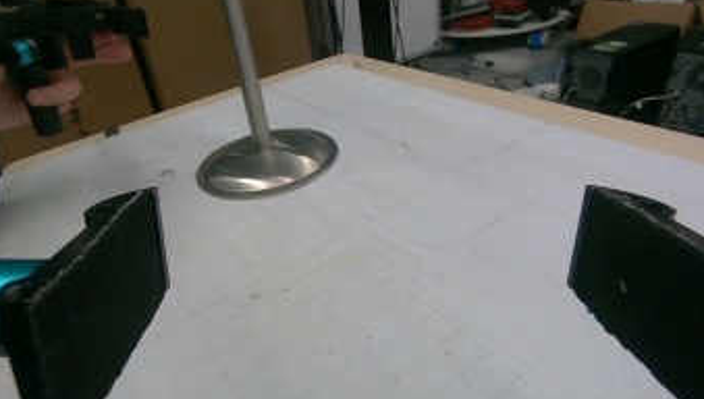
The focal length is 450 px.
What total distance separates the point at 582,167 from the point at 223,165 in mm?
331

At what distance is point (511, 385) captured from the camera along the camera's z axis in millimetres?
227

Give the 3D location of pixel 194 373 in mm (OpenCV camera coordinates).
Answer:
(-89, 98, 251)

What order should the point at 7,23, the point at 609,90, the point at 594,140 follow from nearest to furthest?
the point at 7,23
the point at 594,140
the point at 609,90

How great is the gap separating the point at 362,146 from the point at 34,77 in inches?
11.91

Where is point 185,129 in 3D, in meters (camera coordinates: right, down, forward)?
(-0.218, -0.091, 0.576)

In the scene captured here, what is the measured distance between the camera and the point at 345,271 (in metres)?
0.310

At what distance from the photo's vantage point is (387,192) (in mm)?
390

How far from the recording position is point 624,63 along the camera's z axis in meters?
1.505

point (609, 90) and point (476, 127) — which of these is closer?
point (476, 127)

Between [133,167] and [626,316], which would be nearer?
[626,316]

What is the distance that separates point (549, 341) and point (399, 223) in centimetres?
13.6

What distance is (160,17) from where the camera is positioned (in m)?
1.676

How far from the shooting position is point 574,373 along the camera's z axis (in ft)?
0.755

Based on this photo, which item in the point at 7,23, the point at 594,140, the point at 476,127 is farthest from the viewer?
the point at 476,127

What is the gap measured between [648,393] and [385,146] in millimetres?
302

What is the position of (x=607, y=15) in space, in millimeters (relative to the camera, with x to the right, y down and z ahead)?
(1282, -928, 2338)

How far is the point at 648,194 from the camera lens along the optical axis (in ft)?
1.138

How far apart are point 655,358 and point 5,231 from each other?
505mm

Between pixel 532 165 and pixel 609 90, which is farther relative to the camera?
pixel 609 90

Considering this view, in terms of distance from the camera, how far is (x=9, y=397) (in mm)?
248

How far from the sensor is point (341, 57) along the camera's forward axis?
0.835m

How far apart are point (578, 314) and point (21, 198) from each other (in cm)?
52.9
